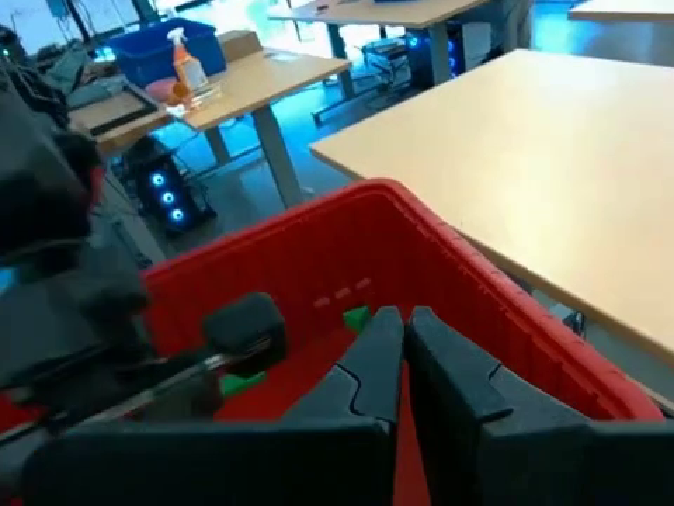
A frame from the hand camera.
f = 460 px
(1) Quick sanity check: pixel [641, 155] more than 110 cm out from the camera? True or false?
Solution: False.
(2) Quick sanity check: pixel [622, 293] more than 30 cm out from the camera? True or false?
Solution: True.
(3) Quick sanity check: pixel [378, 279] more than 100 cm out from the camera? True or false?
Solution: False.
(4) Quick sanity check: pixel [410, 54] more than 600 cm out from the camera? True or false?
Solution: False.
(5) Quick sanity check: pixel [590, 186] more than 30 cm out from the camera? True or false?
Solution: True.
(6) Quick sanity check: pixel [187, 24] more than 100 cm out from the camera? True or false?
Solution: True.
